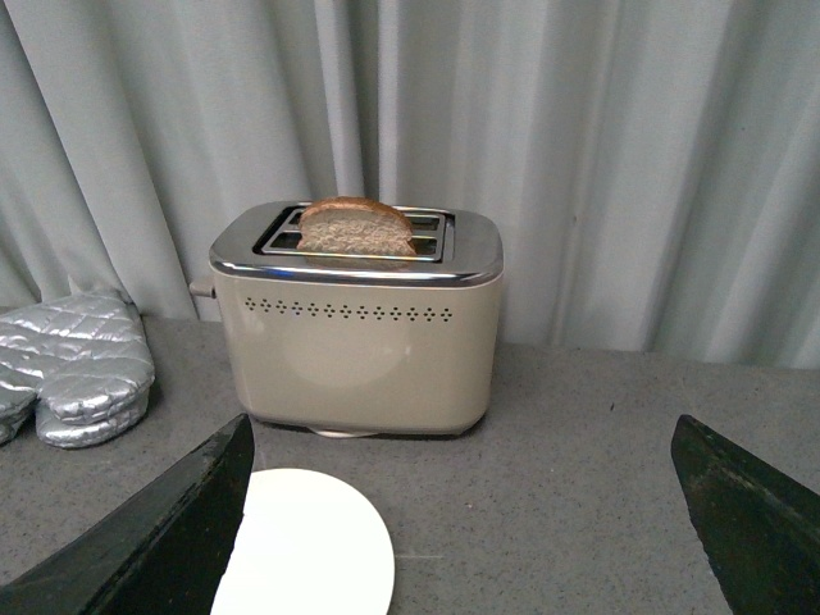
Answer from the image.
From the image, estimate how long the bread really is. That's around 0.091 metres.
